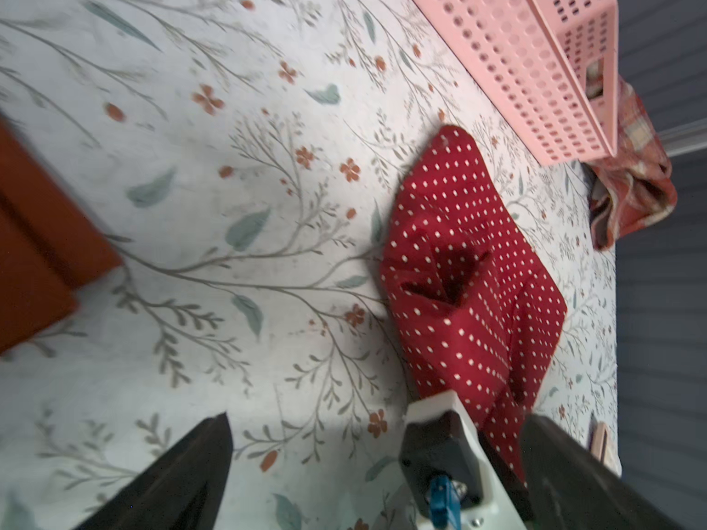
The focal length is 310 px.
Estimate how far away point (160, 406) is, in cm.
13.9
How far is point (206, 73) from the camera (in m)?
0.16
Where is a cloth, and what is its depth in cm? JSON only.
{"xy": [634, 197], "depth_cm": 57.5}
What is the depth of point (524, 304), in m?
0.34
